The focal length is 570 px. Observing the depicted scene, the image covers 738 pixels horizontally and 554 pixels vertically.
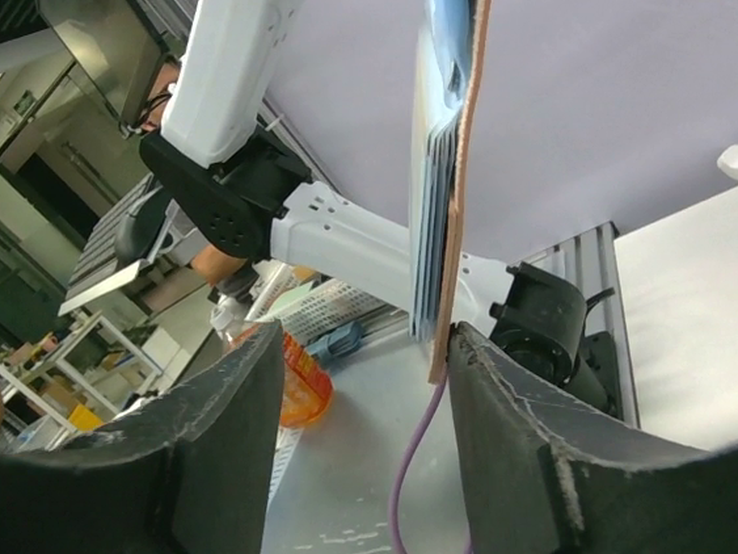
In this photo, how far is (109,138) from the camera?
182.31 inches

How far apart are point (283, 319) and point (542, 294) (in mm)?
644

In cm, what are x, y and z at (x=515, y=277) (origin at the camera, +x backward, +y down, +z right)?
(-45.1, 0.0, 11.7)

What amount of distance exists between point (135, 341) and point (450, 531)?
439.0 cm

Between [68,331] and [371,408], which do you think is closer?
[371,408]

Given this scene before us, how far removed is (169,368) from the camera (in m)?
4.385

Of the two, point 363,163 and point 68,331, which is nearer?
point 363,163

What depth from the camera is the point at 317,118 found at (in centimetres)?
74.8

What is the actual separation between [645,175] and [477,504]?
0.669 meters

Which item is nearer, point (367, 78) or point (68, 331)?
point (367, 78)

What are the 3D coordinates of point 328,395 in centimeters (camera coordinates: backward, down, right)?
(-81.9, 17.0, -5.8)

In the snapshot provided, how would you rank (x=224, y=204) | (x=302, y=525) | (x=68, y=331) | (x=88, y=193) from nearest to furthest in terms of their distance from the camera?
(x=224, y=204)
(x=302, y=525)
(x=68, y=331)
(x=88, y=193)

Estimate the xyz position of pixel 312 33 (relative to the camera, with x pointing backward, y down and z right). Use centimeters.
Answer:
(-68.3, -29.6, -6.9)

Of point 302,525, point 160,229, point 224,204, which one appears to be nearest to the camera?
point 224,204

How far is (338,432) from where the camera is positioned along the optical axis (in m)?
0.751

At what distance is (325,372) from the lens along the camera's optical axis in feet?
2.761

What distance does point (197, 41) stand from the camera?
371 mm

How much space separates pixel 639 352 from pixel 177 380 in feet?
13.974

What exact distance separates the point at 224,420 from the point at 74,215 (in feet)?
17.261

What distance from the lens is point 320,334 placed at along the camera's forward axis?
40.14 inches

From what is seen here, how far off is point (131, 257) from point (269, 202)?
8.74 inches

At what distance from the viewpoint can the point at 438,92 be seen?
0.116m

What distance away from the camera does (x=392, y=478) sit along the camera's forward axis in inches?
24.08
